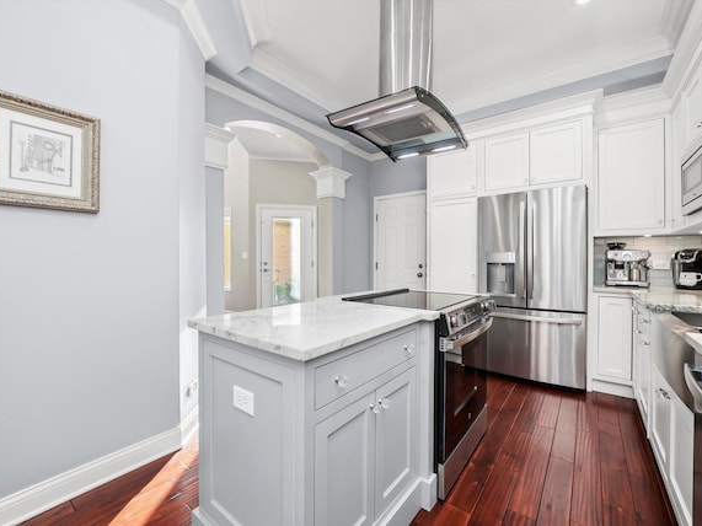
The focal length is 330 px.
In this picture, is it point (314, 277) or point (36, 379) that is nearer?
point (36, 379)

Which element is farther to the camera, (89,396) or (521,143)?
(521,143)

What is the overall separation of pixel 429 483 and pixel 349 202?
3.73m

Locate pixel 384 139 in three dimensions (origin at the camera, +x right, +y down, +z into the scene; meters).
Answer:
(0.23, -0.83, 2.18)

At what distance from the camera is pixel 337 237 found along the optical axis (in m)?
4.50

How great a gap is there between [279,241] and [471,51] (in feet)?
15.1

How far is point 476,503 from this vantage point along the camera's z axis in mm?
1574

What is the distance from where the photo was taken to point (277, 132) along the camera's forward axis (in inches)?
146

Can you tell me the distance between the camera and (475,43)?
2684 millimetres

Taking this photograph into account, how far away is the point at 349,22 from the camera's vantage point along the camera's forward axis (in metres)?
2.53

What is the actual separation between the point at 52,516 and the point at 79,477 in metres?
0.17

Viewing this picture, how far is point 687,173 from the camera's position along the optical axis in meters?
2.20

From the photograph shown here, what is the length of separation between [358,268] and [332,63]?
268cm

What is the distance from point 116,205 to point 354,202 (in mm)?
3292

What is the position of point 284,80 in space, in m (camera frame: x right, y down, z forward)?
(-0.63, -1.76, 3.18)

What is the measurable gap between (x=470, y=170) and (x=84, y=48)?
10.3ft

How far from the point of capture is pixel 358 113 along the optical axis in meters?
1.78

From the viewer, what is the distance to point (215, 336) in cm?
132

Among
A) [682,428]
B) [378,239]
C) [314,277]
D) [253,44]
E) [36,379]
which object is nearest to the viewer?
[682,428]

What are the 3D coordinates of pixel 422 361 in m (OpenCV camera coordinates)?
(0.36, 0.49, 1.59)

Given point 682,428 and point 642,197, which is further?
point 642,197

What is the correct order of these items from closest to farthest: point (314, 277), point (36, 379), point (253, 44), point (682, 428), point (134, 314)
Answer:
point (682, 428) → point (36, 379) → point (134, 314) → point (253, 44) → point (314, 277)

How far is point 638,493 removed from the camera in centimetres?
157
